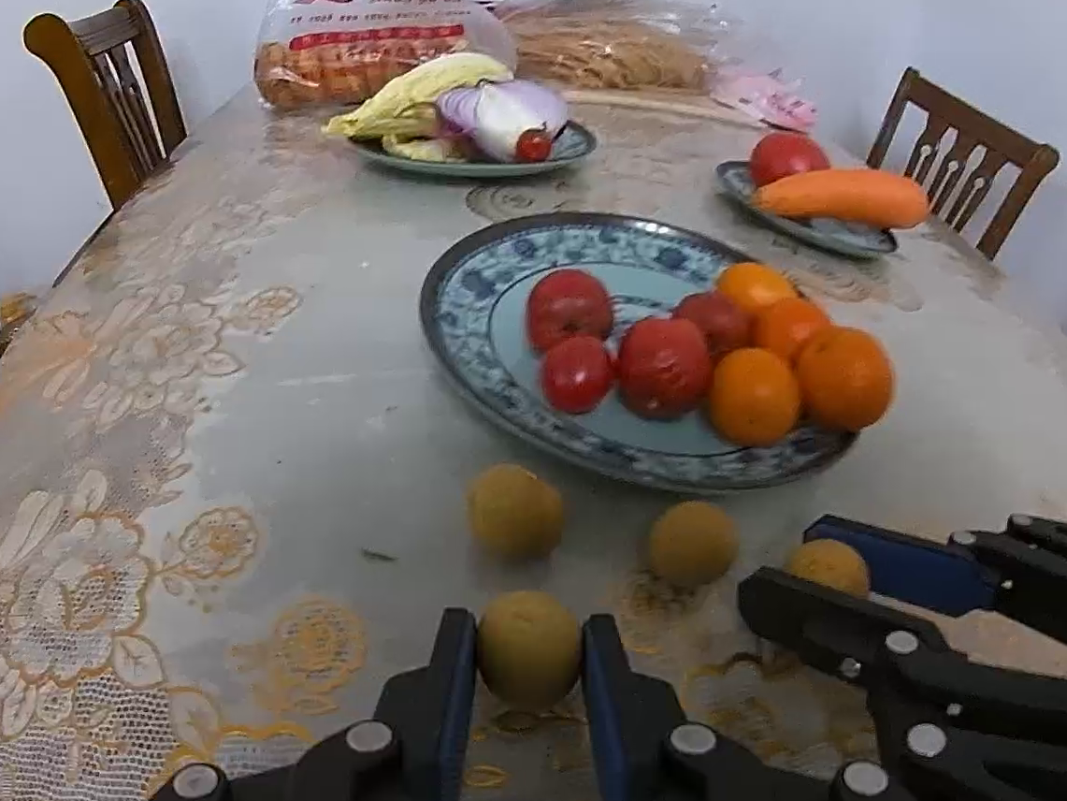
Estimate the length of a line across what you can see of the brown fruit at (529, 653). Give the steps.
Real size ≈ 2.5 cm
Opposite edges: (529, 590), (529, 712)
Size in pixels = 712 − 590 = 122 px
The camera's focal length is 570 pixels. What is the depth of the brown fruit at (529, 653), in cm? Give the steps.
Depth = focal length × real size ÷ size in pixels = 570 × 2.5 ÷ 122 = 11.7 cm
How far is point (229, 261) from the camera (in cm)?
25.0
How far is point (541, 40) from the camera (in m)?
0.538
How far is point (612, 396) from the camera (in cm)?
19.0
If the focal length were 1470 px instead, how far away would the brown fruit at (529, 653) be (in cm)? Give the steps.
Depth = focal length × real size ÷ size in pixels = 1470 × 2.5 ÷ 122 = 30.1 cm
